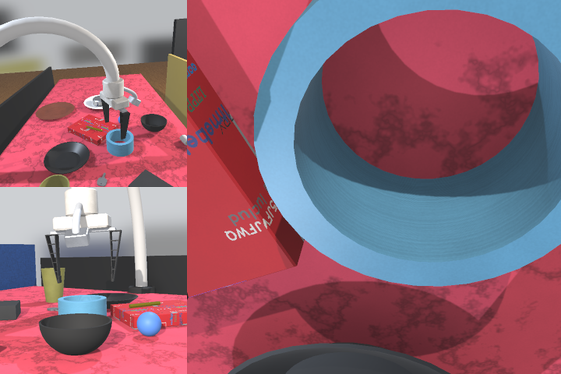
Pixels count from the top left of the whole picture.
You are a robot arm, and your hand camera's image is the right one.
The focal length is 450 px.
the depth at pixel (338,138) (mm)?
171 mm.
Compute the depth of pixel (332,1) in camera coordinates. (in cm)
10.0 cm.
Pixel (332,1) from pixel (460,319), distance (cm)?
17.5 cm.
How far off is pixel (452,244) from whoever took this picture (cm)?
14.8 cm.
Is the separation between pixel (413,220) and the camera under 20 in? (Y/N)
Y.
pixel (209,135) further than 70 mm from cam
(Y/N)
Y.
